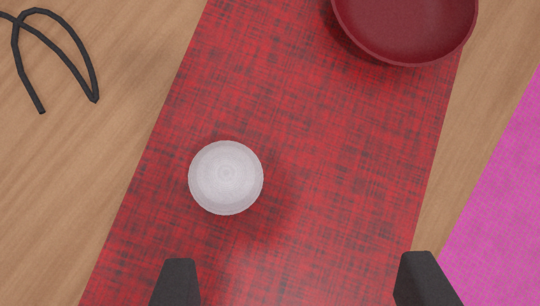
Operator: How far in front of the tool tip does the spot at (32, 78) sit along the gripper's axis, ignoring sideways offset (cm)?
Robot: About 20.6 cm
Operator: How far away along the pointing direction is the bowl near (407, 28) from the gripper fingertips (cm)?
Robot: About 25.6 cm
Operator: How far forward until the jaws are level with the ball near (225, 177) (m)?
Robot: About 0.119 m
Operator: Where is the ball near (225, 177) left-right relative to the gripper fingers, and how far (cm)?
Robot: Left: 3.5 cm
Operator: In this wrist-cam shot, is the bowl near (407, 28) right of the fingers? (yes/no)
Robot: Yes
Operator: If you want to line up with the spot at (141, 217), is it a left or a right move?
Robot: Left
